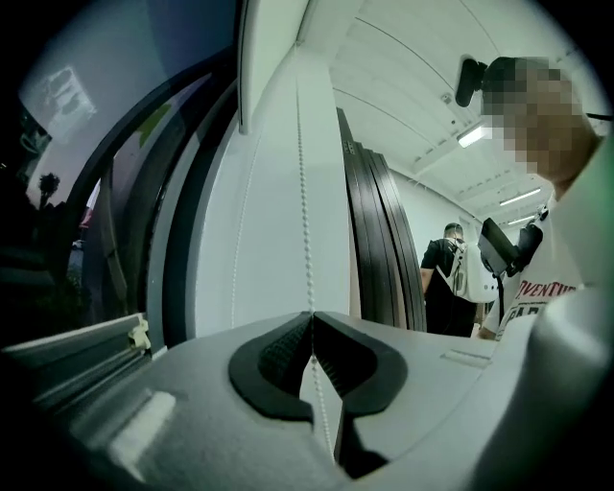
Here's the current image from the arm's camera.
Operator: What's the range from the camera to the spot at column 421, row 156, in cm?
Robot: 174.3 centimetres
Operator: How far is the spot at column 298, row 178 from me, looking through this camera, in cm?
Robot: 25.0 centimetres
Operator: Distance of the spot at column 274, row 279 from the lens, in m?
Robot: 0.208 metres
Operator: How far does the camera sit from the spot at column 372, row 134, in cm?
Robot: 156.3 centimetres
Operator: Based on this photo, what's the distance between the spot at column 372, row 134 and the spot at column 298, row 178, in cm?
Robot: 206.1 centimetres
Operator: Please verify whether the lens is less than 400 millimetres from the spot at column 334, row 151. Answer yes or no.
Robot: yes
